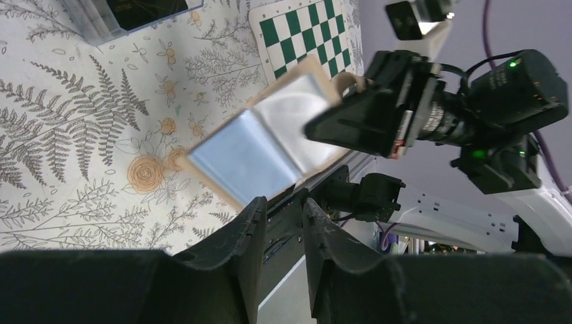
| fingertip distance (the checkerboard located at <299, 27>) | 450 millimetres. |
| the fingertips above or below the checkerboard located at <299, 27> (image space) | Below. |
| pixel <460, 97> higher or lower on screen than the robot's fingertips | Higher. |
